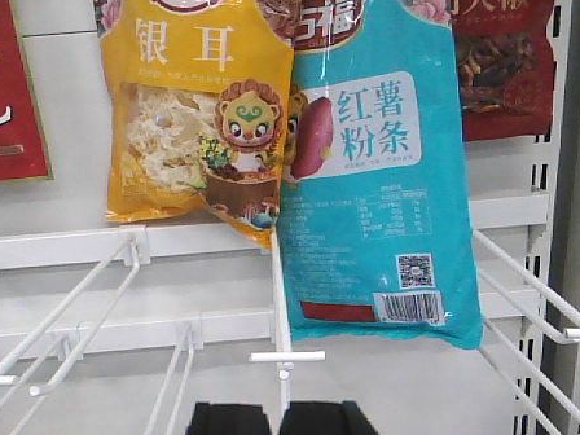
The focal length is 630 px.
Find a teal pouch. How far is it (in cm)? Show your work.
Location: (374, 228)
Edges: (285, 179), (464, 161)
Span in pixels = √((464 − 285)² + (179 − 161)²) = 180 px
Physical span ≈ 14.7 cm
Distance = focal length × physical span ÷ span in pixels = 630 × 14.7 ÷ 180 = 51.5 cm
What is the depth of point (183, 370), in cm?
70.1
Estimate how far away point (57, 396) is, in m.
0.703
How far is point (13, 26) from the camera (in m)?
0.526
